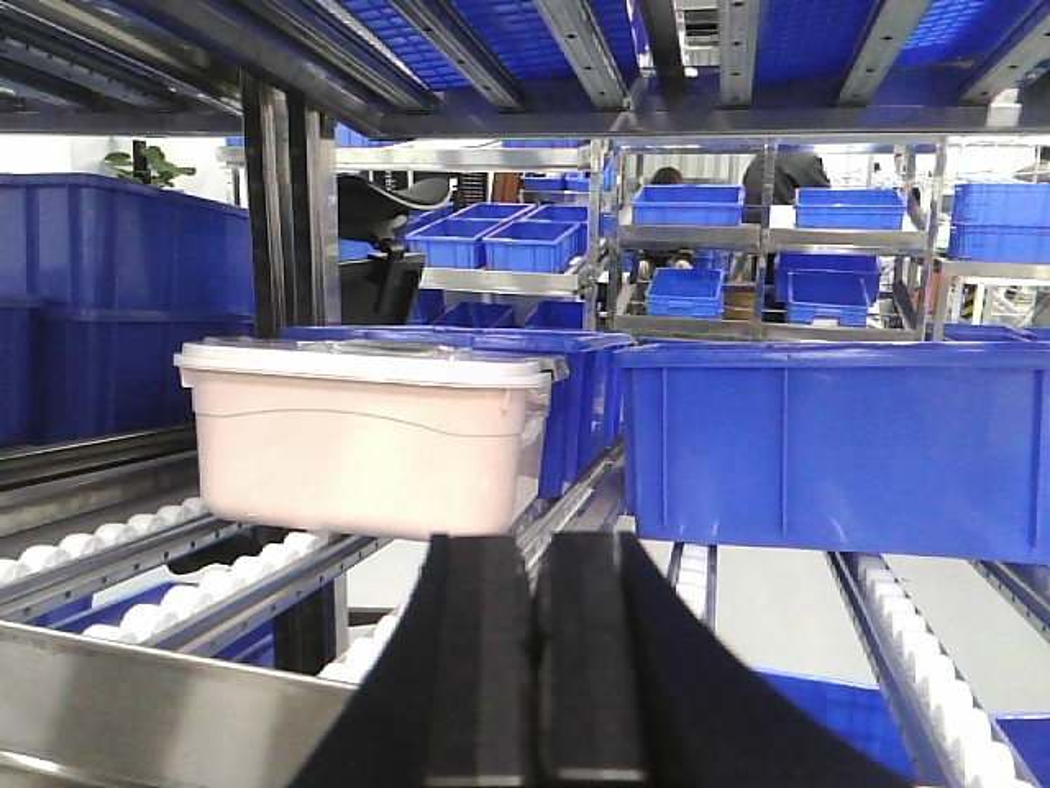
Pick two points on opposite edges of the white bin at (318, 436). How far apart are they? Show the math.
Physical size ≈ 28.1 cm
Endpoints: (197, 433), (533, 443)
Apparent size = √((533 - 197)² + (443 - 433)²) = 336 px
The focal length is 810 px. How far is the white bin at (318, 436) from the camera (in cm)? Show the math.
Depth = focal length × physical size / apparent size = 810 × 28.1 / 336 = 67.7 cm
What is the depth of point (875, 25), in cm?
79.5
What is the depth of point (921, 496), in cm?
64.7
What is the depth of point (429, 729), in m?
0.076
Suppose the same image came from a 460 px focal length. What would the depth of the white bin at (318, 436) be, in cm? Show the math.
Depth = focal length × physical size / apparent size = 460 × 28.1 / 336 = 38.5 cm
